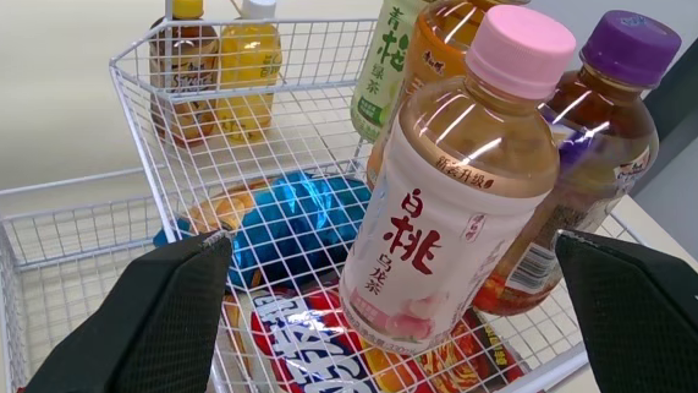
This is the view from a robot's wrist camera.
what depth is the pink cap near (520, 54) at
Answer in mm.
153 mm.
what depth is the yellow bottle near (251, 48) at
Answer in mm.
446 mm.
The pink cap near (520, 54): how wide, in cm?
3 cm.
